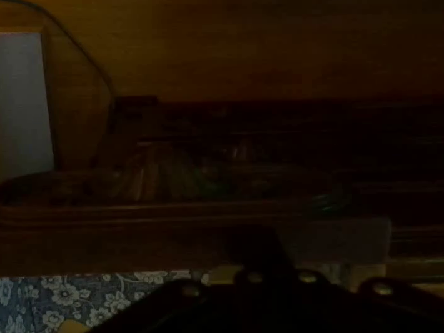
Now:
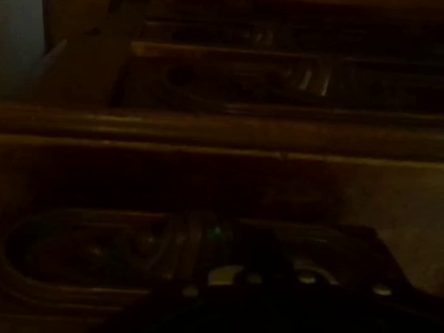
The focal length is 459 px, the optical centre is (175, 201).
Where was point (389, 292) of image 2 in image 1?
on the gripper
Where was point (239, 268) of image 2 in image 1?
on the gripper
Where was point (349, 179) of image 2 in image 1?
hidden
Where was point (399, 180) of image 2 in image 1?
hidden
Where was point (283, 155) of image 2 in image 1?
hidden
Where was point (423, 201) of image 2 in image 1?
hidden
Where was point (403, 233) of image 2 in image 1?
out of view
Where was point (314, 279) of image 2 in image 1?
on the gripper
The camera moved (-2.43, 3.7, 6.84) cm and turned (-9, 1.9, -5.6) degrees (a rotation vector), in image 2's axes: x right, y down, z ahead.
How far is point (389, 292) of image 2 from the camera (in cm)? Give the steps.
Match in image 1: it moves with the camera, so can't triangulate
Estimated depth ≈ 11.8 cm
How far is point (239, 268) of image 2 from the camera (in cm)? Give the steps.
Match in image 1: it moves with the camera, so can't triangulate
Estimated depth ≈ 13.8 cm
